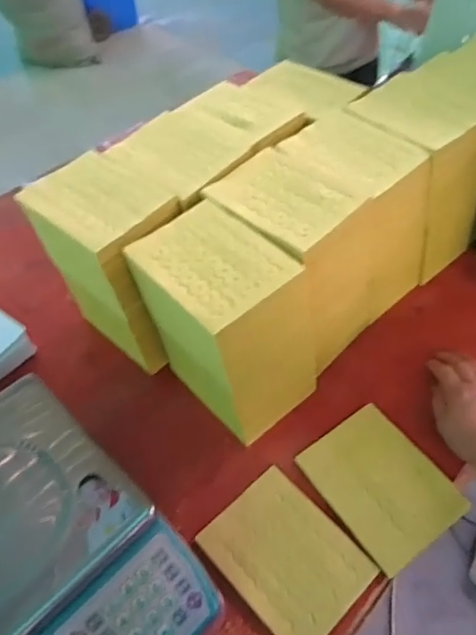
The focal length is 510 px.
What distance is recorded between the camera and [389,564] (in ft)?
1.68

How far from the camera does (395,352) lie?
2.219ft

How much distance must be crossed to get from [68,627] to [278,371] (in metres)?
0.31

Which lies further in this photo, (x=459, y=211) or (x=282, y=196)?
(x=459, y=211)

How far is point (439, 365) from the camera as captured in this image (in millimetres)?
629

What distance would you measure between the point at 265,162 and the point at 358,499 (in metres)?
0.41

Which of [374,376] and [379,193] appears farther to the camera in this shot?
[374,376]

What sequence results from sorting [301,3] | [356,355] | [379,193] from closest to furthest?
1. [379,193]
2. [356,355]
3. [301,3]

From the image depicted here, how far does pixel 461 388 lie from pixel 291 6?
1280mm

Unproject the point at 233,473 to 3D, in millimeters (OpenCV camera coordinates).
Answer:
(-3, 182, 597)

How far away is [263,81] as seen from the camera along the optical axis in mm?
730

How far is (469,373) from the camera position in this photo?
2.004ft

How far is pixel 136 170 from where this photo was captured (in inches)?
25.13

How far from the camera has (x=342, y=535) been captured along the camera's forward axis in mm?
534

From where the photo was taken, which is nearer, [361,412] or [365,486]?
[365,486]

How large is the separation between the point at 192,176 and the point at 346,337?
284 mm

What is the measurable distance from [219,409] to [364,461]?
0.18 meters

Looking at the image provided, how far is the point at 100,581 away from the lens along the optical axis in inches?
18.06

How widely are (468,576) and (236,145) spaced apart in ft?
3.99

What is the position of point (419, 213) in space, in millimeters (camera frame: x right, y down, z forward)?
(239, -136, 648)

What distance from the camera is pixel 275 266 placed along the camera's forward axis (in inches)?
20.08

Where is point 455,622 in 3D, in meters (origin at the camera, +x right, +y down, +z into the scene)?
(0.537, 0.749, 1.208)

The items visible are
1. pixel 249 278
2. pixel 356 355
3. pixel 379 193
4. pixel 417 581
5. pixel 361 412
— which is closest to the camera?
pixel 249 278
